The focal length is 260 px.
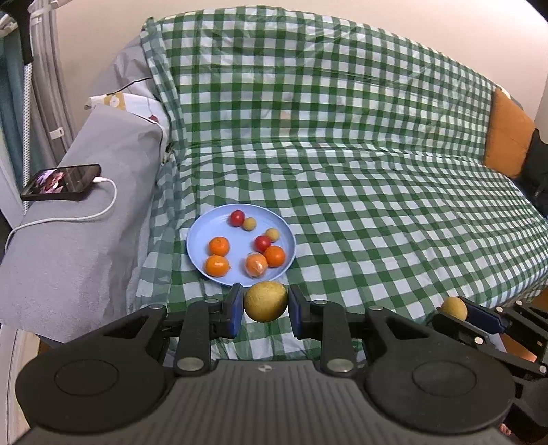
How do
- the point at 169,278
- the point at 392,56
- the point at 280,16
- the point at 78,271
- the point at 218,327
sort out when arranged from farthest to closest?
the point at 392,56, the point at 280,16, the point at 169,278, the point at 78,271, the point at 218,327

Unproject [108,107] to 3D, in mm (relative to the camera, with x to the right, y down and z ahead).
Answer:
(-365, -277, 453)

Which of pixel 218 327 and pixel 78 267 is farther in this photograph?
pixel 78 267

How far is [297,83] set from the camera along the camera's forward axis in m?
0.656

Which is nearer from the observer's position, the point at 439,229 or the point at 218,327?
the point at 218,327

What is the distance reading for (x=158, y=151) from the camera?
55.9 centimetres

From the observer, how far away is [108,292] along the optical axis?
275 mm

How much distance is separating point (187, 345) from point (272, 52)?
29.55 inches

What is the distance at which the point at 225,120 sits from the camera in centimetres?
68.8

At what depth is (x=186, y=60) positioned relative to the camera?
1.840 feet

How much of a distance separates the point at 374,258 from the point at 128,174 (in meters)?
0.490

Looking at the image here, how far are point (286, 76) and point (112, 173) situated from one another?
0.541 metres

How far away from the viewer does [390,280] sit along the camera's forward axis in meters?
0.436

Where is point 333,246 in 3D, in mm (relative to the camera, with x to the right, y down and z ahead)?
(130, 35, 487)

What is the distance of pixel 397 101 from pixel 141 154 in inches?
31.74

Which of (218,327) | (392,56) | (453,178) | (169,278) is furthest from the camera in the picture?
(453,178)

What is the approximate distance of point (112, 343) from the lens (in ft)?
0.201

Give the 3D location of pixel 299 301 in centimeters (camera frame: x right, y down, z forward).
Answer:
(1.5, 3.4, 11.7)

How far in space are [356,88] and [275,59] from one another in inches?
10.79

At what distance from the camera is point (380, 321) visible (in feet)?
0.271

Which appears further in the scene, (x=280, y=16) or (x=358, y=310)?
(x=280, y=16)

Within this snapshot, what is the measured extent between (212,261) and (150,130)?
0.341 meters

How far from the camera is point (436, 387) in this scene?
0.139 feet
